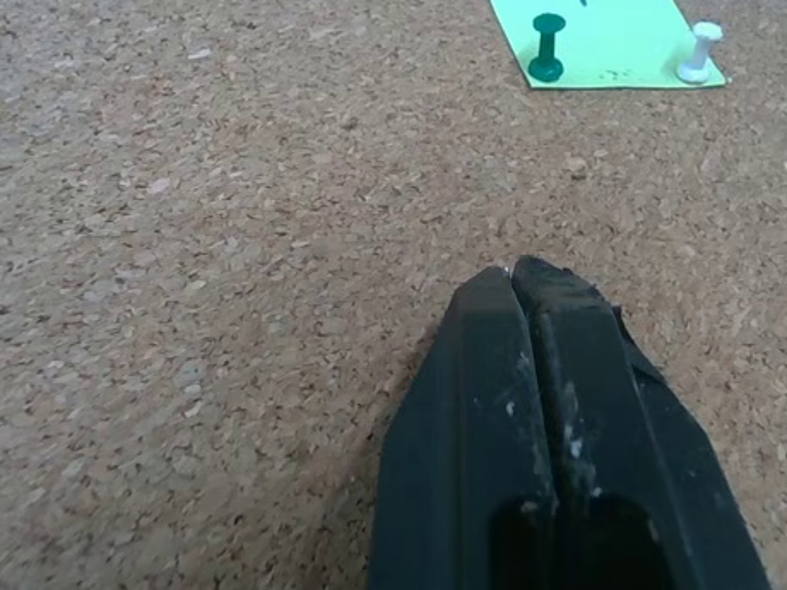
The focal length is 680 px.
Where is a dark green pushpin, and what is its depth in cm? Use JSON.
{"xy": [546, 69], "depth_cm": 14.5}
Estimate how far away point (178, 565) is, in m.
0.08
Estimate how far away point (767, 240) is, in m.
0.12
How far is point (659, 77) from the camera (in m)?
0.15
